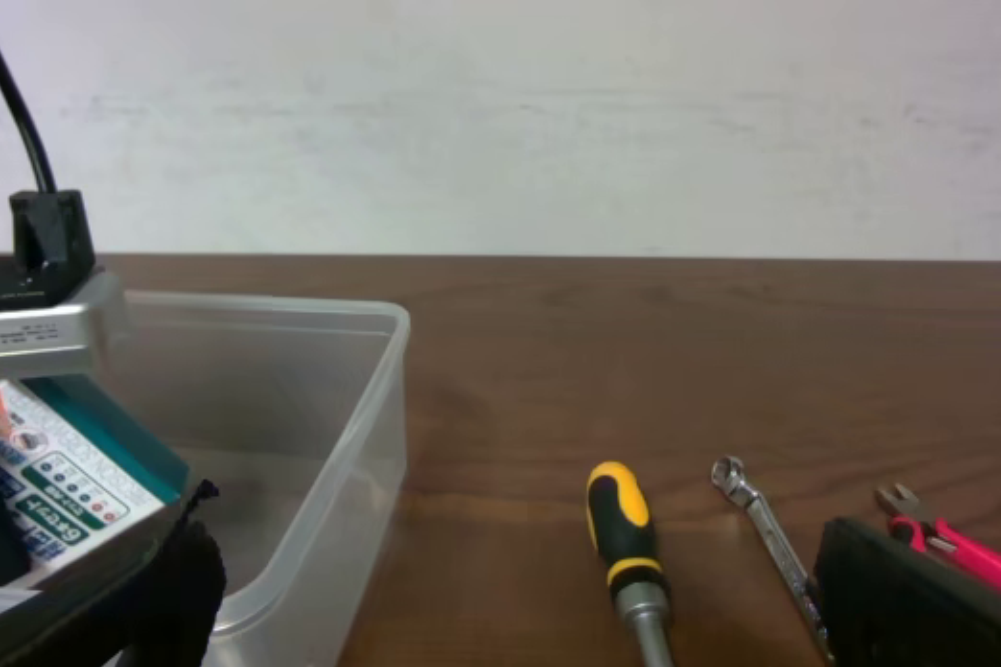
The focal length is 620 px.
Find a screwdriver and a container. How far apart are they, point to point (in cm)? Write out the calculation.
Screwdriver: at (618, 510), depth: about 28.8 cm
Container: at (256, 376), depth: about 30.4 cm
Gap in the image plane: about 18.5 cm
Depth gap = 30.4 - 28.8 = 1.6 cm
Total distance = sqrt(gap in the image plane^2 + depth gap^2) = sqrt(18.5^2 + 1.6^2) = 18.6 cm
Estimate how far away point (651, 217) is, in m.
0.591
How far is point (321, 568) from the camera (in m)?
0.207
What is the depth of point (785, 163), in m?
0.559
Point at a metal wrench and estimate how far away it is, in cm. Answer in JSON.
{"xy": [729, 478], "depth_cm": 33.8}
